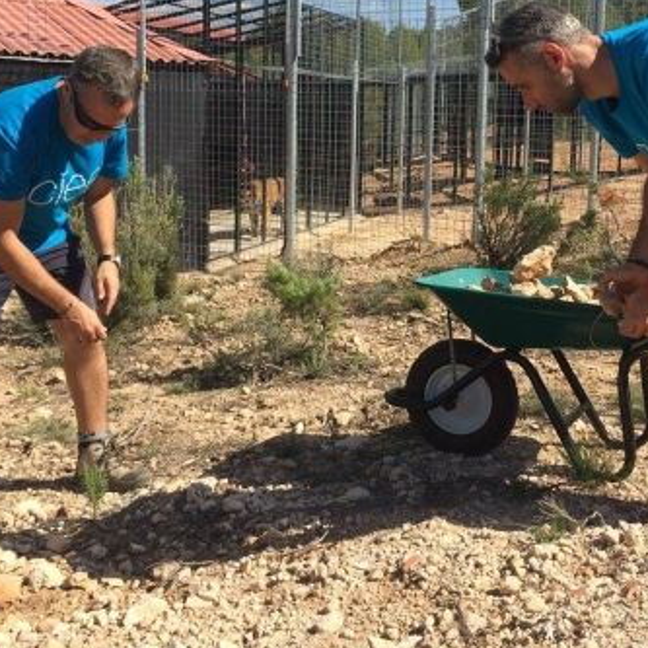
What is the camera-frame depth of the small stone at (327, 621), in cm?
270.3
